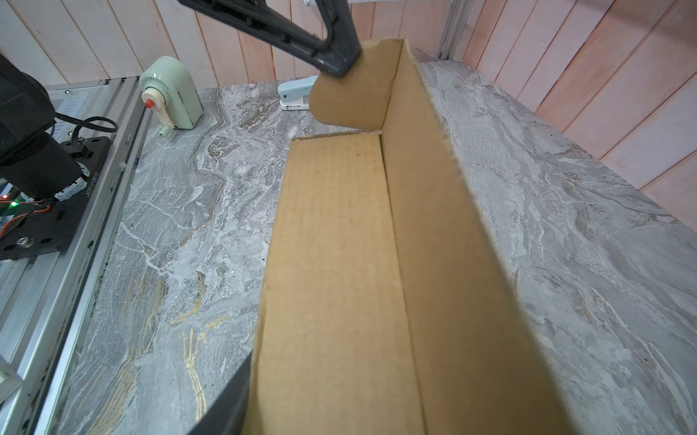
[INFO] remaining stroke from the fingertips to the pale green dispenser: 0.348 m
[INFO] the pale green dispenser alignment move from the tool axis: 0.256 m left / 0.073 m up
